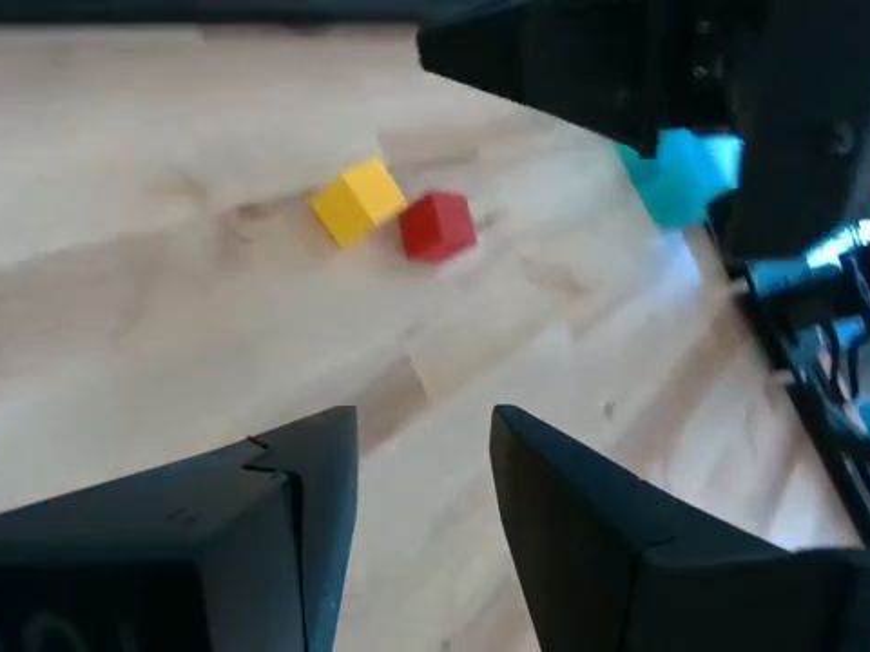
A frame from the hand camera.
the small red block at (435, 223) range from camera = 13in
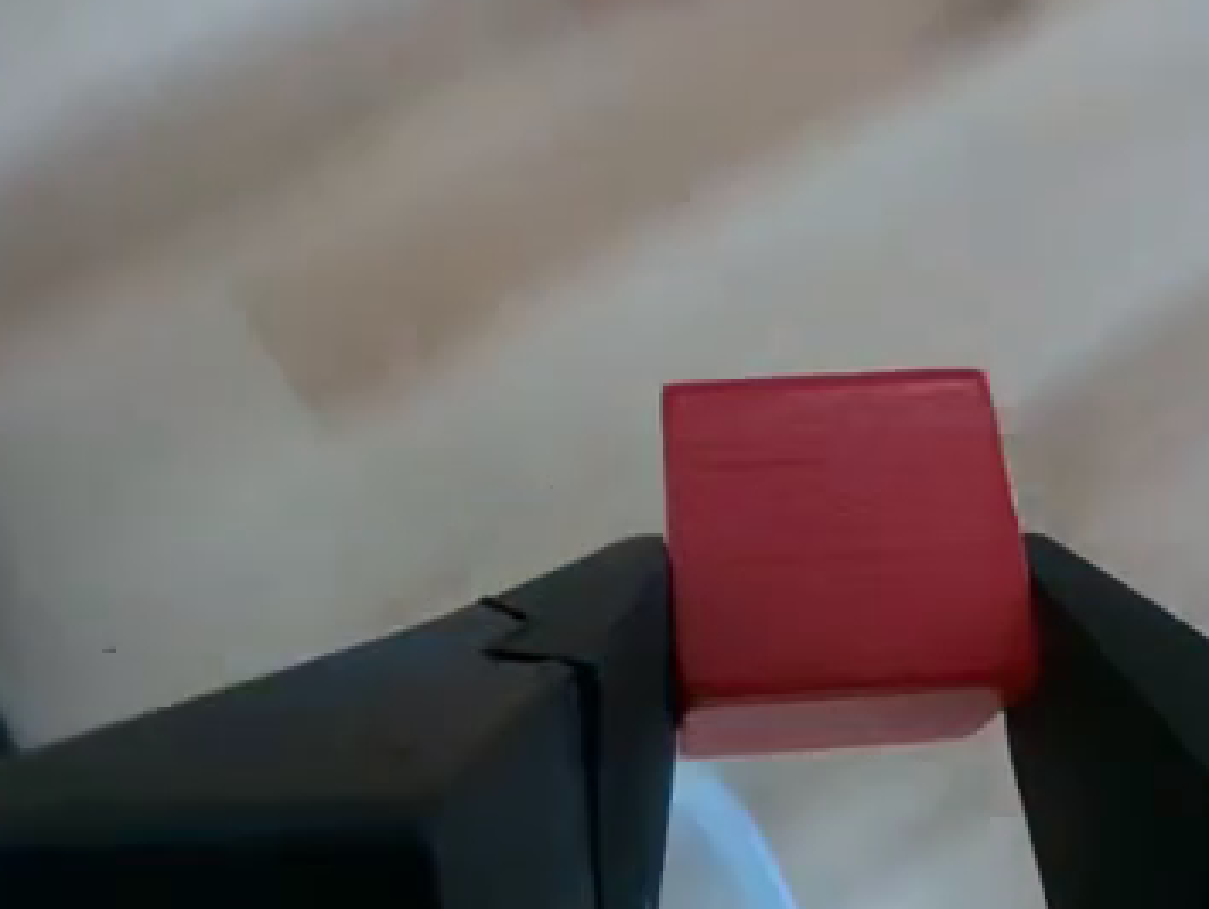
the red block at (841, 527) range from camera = 4in
